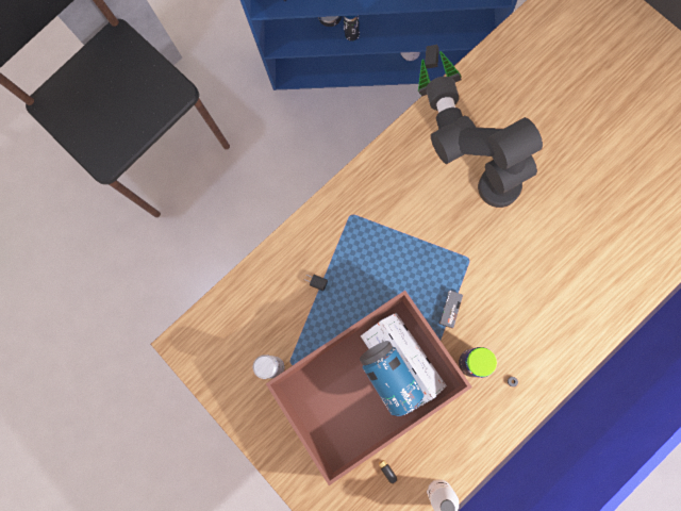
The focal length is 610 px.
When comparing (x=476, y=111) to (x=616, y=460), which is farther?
(x=476, y=111)

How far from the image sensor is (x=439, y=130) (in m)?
1.39

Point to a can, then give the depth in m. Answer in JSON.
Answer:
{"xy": [268, 366], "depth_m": 1.371}

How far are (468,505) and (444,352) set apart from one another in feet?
3.15

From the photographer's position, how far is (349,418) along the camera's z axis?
146.5 cm

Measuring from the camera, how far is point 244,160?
2.40m

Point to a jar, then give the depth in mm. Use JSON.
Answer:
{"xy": [478, 362], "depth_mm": 1332}

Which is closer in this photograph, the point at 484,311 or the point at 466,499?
the point at 484,311

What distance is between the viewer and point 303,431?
1.41 m

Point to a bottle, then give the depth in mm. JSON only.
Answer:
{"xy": [442, 496], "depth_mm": 1287}

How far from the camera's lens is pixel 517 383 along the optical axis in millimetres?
1446

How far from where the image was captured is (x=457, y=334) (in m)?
1.49

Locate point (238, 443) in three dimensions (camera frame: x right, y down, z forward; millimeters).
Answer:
(-245, 452, 1473)

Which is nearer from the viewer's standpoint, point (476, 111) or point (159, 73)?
point (476, 111)

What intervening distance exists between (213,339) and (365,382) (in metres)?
0.39

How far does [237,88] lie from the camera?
8.083 ft

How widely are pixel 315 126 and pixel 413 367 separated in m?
1.31

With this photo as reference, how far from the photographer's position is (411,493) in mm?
1428

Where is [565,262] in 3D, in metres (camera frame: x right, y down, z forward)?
(0.554, 0.017, 1.508)

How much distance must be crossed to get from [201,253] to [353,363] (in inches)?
41.64
